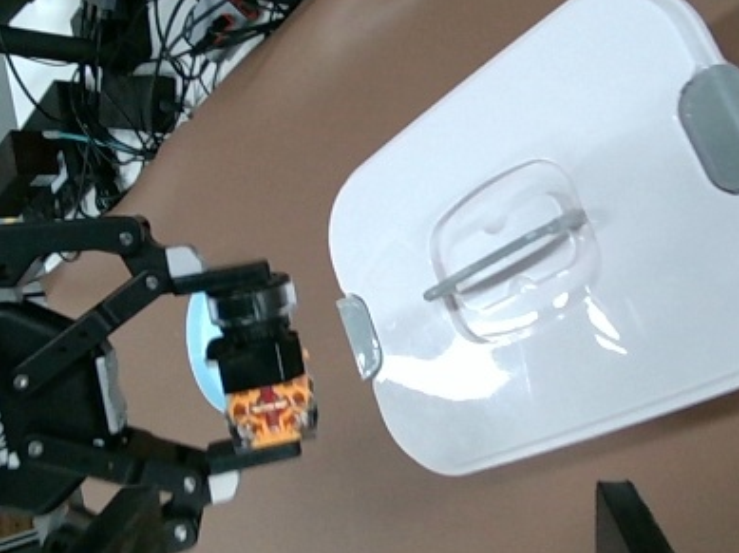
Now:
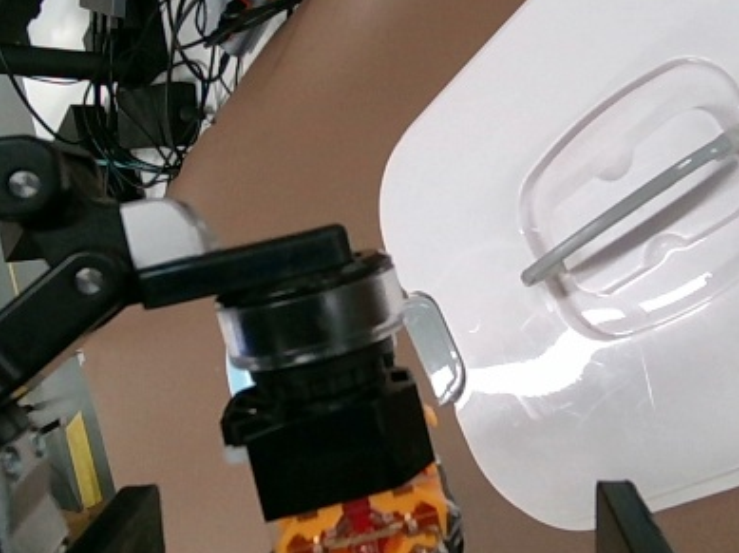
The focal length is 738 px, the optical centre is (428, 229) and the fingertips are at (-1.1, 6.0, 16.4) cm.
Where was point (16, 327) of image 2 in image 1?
[119, 301]
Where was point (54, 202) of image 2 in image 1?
[137, 246]
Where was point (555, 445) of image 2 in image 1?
[440, 414]
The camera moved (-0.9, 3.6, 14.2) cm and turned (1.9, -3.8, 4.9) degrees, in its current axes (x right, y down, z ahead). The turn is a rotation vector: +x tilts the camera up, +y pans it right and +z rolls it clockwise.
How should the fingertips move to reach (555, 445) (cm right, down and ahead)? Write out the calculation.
Same point in image 1: (440, 414)
Lens distortion: small
Corrected for the turn = (440, 414) rotated by (-1.9, 3.8, -4.9) degrees = (506, 437)
Disparity in x = 506 − 555 = -49 px
Pixels from centre = 506 − 428 = 78 px
Depth = (focal length × move right − pixels from centre × move ahead) ÷ disparity = (738 × (-0.9) − 78 × 14.2) ÷ (-49) = (-664.2 − 1107.6) ÷ (-49) = -1771.8 ÷ (-49) = 36.2 cm
Right of the camera = (x − centre x) × depth ÷ focal length = (555 − 428) × 36.2 ÷ 738 = 6.2 cm
Down from the camera = (y − centre y) × depth ÷ focal length = (445 − 229) × 36.2 ÷ 738 = 10.6 cm
Offset = (right, down, depth) − fingertips = (6.2, 10.6, 36.2) − (-1.1, 6.0, 16.4) = (7.3, 4.6, 19.8) cm
Between the fingers? no
